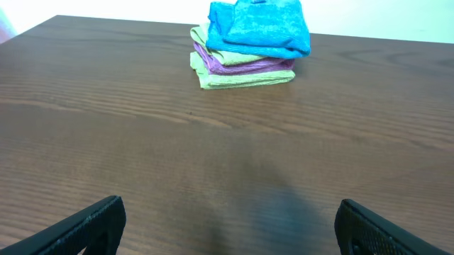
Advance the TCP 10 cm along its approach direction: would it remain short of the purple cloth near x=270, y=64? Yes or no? Yes
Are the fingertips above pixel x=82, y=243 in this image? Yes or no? Yes
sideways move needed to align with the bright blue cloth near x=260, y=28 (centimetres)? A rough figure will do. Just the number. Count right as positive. +5
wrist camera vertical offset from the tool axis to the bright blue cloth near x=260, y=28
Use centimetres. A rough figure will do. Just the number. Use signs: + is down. -6
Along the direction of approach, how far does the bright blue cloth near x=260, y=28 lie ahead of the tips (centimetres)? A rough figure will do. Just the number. 28
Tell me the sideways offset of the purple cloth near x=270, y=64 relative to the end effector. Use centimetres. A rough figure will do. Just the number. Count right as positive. +7
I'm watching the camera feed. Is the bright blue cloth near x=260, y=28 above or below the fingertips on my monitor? Above
